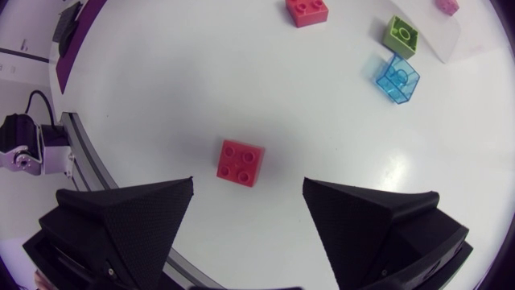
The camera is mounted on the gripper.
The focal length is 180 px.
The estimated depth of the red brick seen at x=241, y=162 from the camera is 0.141m.
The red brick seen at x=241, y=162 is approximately 0.033m in width.
